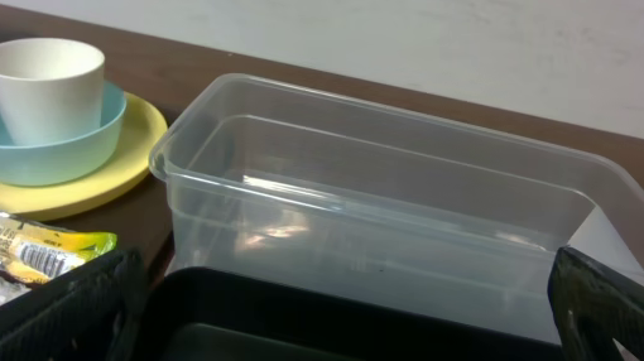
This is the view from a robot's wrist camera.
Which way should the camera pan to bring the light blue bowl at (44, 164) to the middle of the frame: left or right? left
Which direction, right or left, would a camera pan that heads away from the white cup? right
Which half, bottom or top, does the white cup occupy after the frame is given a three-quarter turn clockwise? bottom
